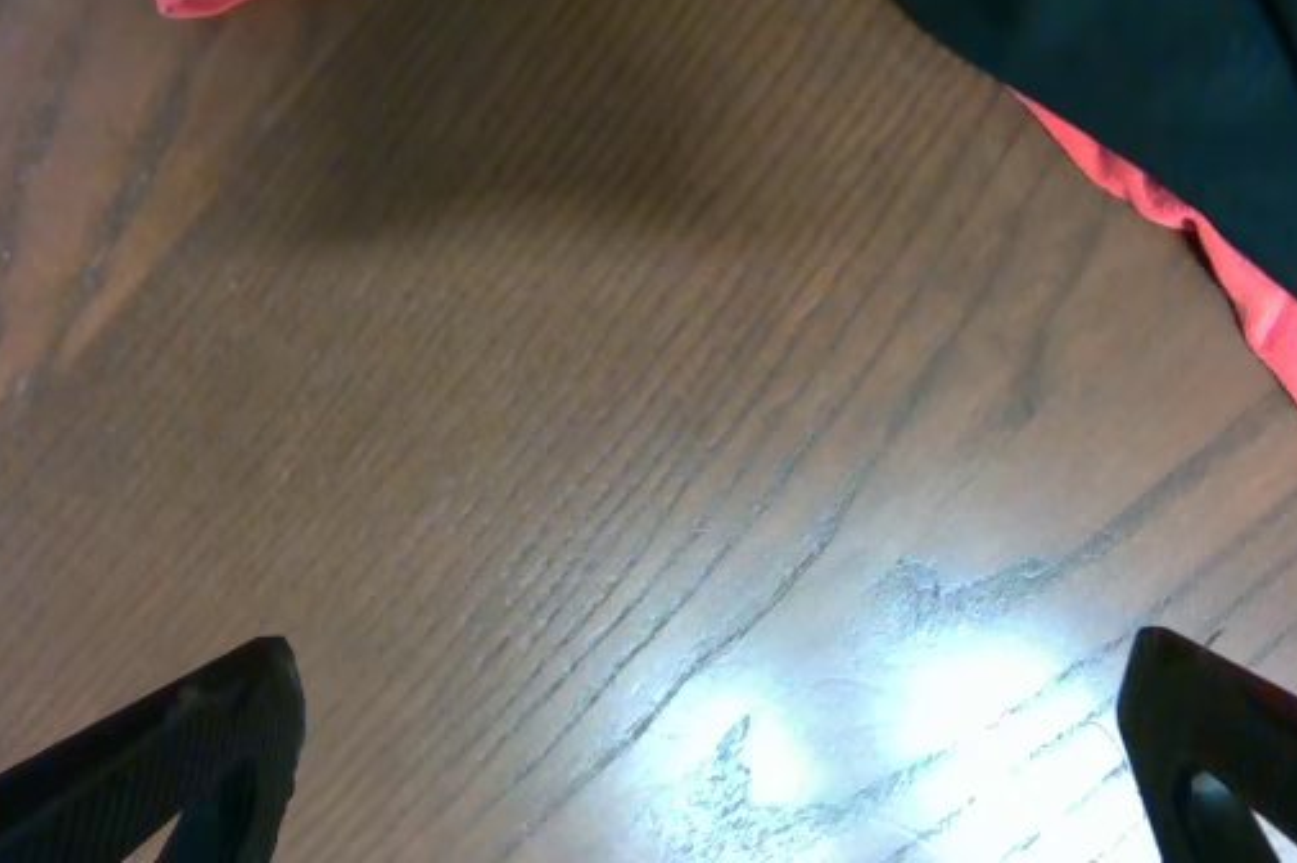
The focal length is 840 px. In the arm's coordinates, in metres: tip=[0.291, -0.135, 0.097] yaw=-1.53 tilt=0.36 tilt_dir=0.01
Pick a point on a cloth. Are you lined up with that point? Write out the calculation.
Cloth: at (1290, 68)
Going straight down, the gripper lands at: (700, 510)
Error right in the image ~ 0.128 m
Error up in the image ~ 0.102 m
Image right, in the arm's axes = (cos(yaw), sin(yaw)) = (cos(-1.53), sin(-1.53)) = (0.041, -0.999)
Image up, in the arm's axes = (-sin(yaw), cos(yaw)) = (0.999, 0.041)
Move = error right * image right + error up * image up = 0.128 * (0.041, -0.999) + 0.102 * (0.999, 0.041) = (0.107, -0.124) m
Target = tip + move = (0.291, -0.135) + (0.107, -0.124) = (0.398, -0.259) m
Distance to move = sqrt(0.107**2 + (-0.124)**2) = 0.164 m
Lined up (within 0.02 m)? 0.164 >= 0.02, so no
